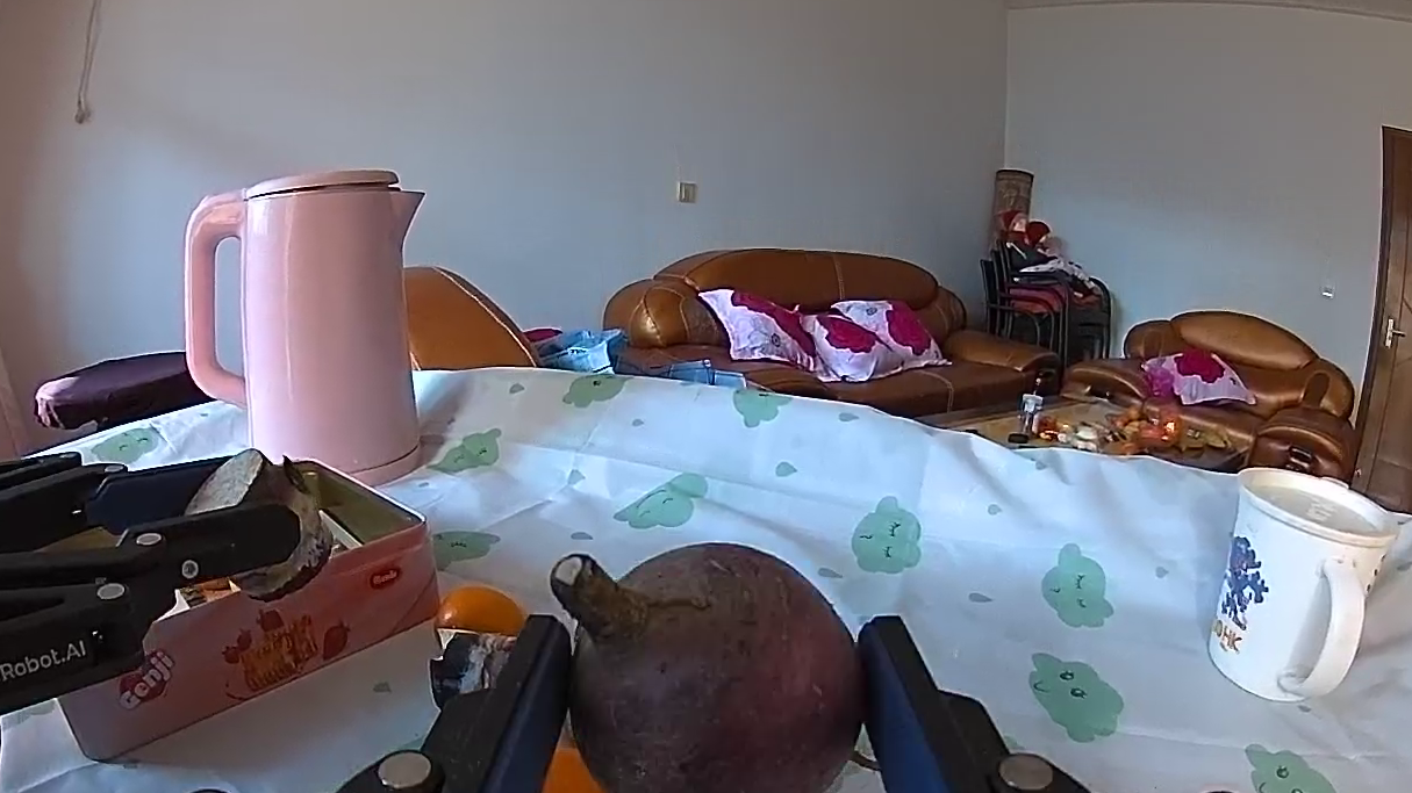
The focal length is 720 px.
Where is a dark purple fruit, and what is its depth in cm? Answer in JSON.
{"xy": [716, 677], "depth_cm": 9.5}
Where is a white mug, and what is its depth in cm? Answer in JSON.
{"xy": [1311, 541], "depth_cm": 23.2}
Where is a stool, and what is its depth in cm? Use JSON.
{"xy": [104, 395], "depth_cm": 143.9}
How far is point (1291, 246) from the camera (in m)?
2.843
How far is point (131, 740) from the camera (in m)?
0.193
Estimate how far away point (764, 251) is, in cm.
310.0
